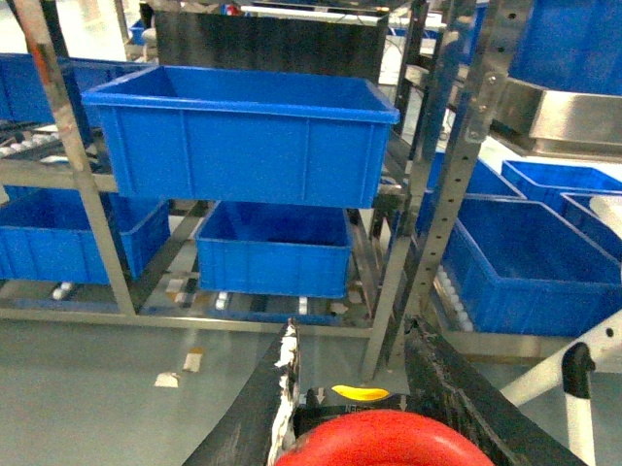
line length the point at (188, 132) to the red button seen at (375, 442) - 22.9 inches.
line length the point at (259, 404) to the point at (280, 307) - 51.4 inches.
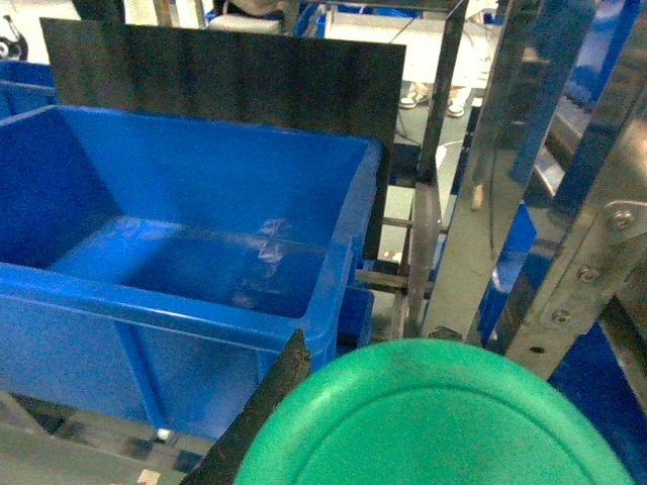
line length the point at (401, 401) to the green button seen at (435, 419) - 0.3 inches.
line length the point at (224, 251) to the point at (500, 443) - 20.5 inches.
